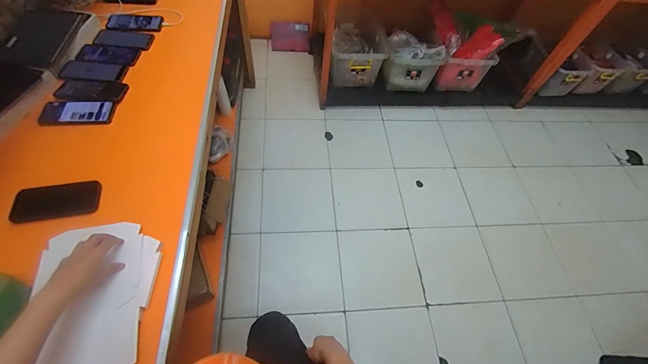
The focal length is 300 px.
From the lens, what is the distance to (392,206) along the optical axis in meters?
1.803

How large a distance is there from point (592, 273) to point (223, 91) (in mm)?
2220

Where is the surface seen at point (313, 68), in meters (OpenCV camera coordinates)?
(-0.082, -0.890, 2.351)

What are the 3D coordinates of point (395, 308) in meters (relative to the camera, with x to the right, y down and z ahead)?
(0.352, 0.629, 1.488)

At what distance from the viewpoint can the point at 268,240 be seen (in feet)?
5.265

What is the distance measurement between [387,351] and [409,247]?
53.4 centimetres

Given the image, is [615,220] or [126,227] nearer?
[126,227]

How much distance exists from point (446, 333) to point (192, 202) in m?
1.373

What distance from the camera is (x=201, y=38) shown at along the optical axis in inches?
68.80

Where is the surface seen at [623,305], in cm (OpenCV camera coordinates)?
(149.6, 62.0, 150.4)

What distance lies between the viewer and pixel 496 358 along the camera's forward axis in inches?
55.58

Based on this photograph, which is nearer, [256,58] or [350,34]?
[350,34]

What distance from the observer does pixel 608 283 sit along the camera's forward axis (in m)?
1.606

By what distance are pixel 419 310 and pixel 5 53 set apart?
180.7 cm

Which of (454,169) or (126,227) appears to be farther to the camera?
(454,169)

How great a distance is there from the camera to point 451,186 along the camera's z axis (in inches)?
73.81

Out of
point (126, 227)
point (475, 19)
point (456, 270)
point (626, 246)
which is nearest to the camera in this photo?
point (126, 227)

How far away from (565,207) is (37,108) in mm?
2557

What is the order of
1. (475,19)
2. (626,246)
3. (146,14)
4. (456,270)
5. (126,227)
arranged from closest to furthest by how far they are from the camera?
1. (126,227)
2. (146,14)
3. (456,270)
4. (626,246)
5. (475,19)

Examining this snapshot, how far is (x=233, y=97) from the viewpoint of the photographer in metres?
1.760

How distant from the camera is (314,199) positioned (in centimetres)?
177.9

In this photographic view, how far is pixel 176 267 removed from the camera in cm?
61.9

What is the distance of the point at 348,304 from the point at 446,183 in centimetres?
96.8
